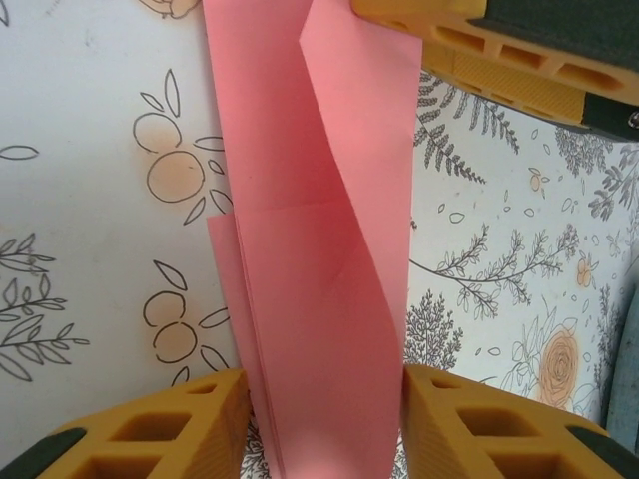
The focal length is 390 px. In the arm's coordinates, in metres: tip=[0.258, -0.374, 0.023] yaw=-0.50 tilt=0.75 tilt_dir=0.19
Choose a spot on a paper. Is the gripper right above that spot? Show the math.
Paper: at (319, 249)
Spot straight below the gripper: (323, 386)
Gap right in the image ≈ -0.002 m
Gap up in the image ≈ 0.033 m
Image right, in the arm's axes = (cos(yaw), sin(yaw)) = (cos(-0.50), sin(-0.50)) = (0.878, -0.479)
Image up, in the arm's axes = (-sin(yaw), cos(yaw)) = (0.479, 0.878)
Move = gap right * image right + gap up * image up = -0.002 * (0.878, -0.479) + 0.033 * (0.479, 0.878) = (0.014, 0.030) m
New position = tip + move = (0.258, -0.374) + (0.014, 0.030) = (0.272, -0.344) m
Length of the move = sqrt(0.014^2 + 0.030^2) = 0.033 m
Lined up (within 0.02 m)? 0.033 >= 0.02, so no
